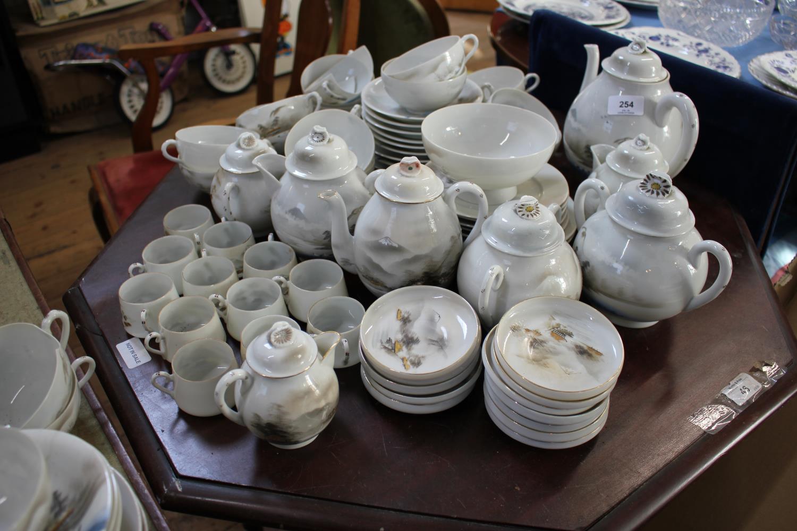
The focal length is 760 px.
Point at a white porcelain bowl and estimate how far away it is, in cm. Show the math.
Location: (488, 143)
Endpoints: (422, 135), (551, 150)
Size in the image = √((551 − 422)² + (150 − 135)²) = 130 px
Physical size ≈ 16.9 cm
Depth = focal length × physical size / size in the image = 760 × 16.9 / 130 = 98.8 cm
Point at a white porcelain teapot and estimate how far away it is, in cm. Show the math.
Location: (403, 229)
Endpoints: (335, 257), (483, 195)
Size in the image = √((483 − 335)² + (257 − 195)²) = 160 px
Physical size ≈ 17.7 cm
Depth = focal length × physical size / size in the image = 760 × 17.7 / 160 = 84.1 cm
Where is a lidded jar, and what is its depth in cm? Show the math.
Location: (517, 259)
Endpoints: (466, 299), (560, 226)
Size in the image = √((560 − 466)² + (299 − 226)²) = 119 px
Physical size ≈ 12.5 cm
Depth = focal length × physical size / size in the image = 760 × 12.5 / 119 = 79.8 cm
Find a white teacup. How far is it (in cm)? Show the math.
Location: (201, 151)
Endpoints: (180, 167), (240, 127)
Size in the image = √((240 − 180)² + (167 − 127)²) = 72 px
Physical size ≈ 10.1 cm
Depth = focal length × physical size / size in the image = 760 × 10.1 / 72 = 106.6 cm
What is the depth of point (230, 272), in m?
0.908
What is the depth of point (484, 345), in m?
0.772
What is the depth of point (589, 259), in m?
0.847
